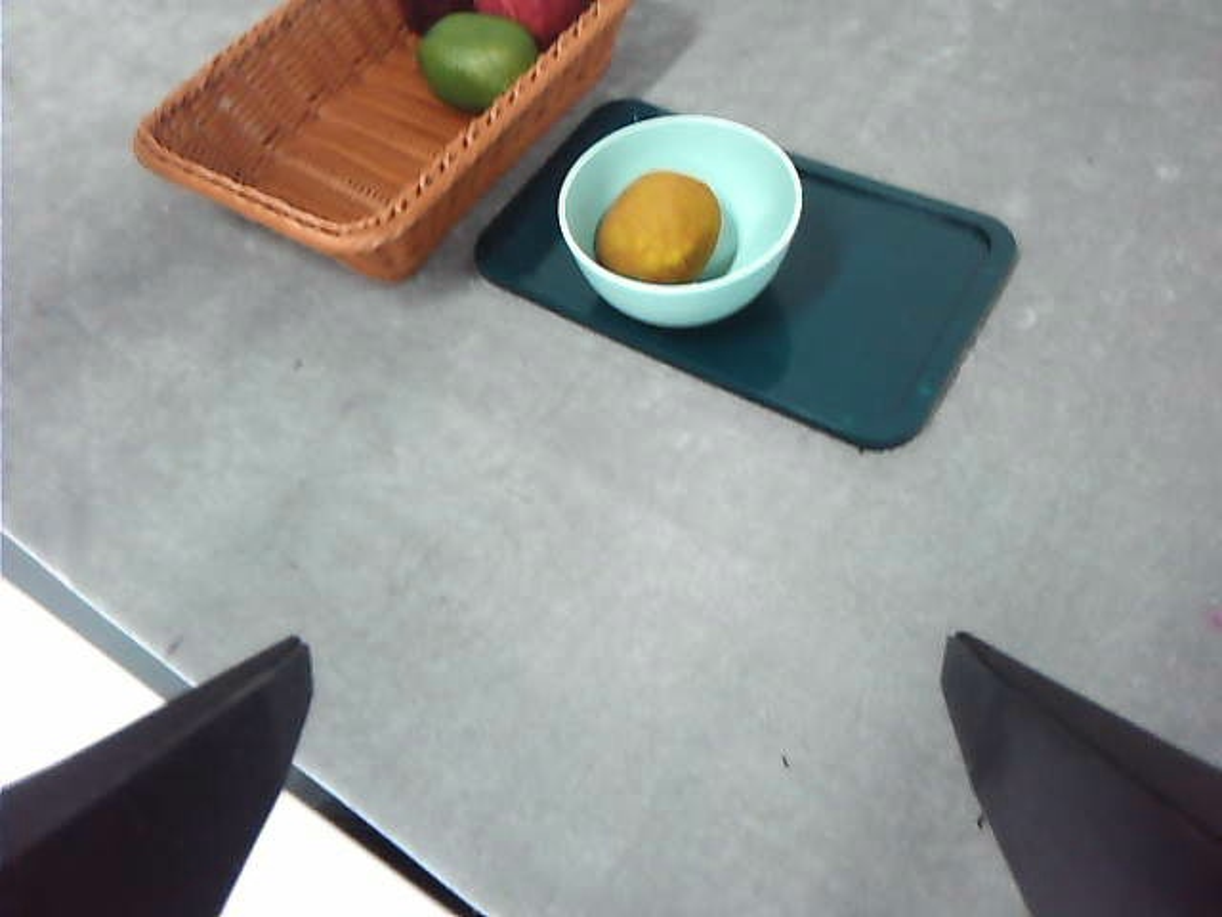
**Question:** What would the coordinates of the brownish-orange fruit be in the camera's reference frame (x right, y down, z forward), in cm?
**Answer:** (1.7, -11.4, 43.2)

